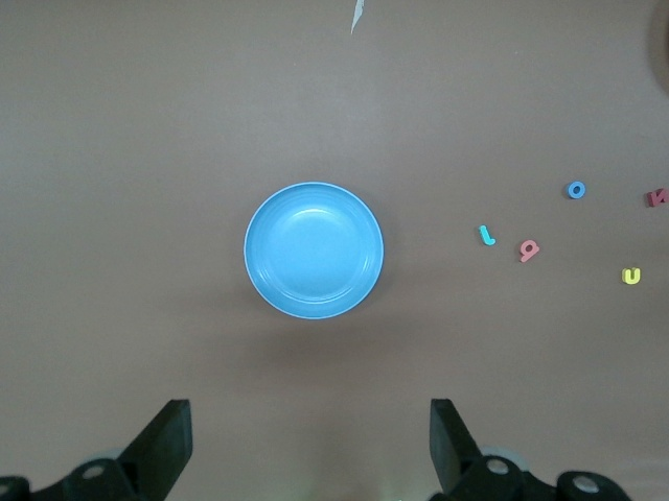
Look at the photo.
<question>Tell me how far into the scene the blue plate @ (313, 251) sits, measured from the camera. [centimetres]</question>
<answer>59.2 centimetres.</answer>
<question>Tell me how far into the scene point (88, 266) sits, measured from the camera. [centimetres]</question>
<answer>59.1 centimetres.</answer>
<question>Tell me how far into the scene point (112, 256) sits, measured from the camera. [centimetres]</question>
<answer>58.9 centimetres.</answer>
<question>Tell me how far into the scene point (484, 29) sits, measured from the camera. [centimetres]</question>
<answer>55.4 centimetres.</answer>
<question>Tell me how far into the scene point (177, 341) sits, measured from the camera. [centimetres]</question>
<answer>61.4 centimetres.</answer>
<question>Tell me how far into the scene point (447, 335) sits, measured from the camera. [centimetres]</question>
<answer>62.7 centimetres.</answer>
